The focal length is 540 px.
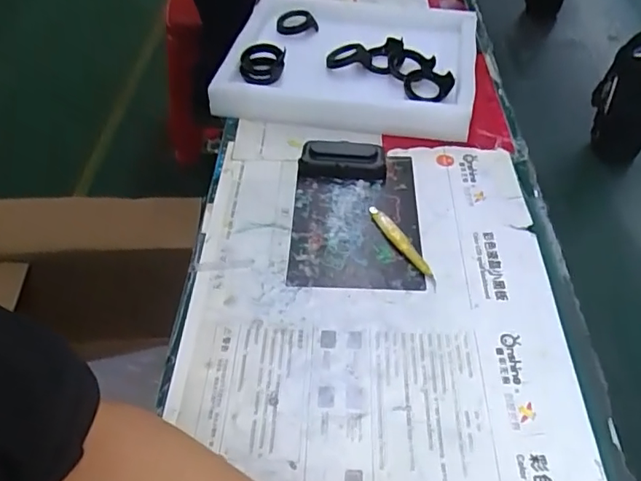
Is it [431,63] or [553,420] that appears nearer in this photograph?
[553,420]

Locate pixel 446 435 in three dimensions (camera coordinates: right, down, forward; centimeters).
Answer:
(10.7, 16.5, 46.2)

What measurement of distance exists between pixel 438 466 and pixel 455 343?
0.12 meters

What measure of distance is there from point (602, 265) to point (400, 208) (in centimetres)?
26.6

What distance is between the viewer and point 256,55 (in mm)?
819

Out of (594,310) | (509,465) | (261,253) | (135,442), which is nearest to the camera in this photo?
(135,442)

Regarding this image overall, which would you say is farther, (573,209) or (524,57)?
(524,57)

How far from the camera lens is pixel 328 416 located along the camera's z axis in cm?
47.5

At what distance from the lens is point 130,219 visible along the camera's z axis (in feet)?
4.25

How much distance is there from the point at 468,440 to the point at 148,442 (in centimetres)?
25.9

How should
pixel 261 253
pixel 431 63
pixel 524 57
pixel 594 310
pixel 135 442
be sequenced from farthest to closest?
1. pixel 524 57
2. pixel 431 63
3. pixel 594 310
4. pixel 261 253
5. pixel 135 442

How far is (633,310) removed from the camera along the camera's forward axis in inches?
26.16

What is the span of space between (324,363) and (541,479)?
0.20 m

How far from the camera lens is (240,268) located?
585mm

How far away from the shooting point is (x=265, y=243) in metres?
0.61

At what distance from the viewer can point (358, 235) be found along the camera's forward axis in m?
0.62

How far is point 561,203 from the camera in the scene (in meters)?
0.70

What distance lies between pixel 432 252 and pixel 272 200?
0.20m

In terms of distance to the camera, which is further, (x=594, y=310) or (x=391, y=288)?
(x=594, y=310)

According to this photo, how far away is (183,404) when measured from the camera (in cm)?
48.3

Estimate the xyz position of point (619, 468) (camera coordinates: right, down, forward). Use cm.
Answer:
(24.2, 18.5, 44.0)

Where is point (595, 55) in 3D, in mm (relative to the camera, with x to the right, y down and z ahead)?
(478, -321, 947)

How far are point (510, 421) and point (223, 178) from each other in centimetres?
43.3
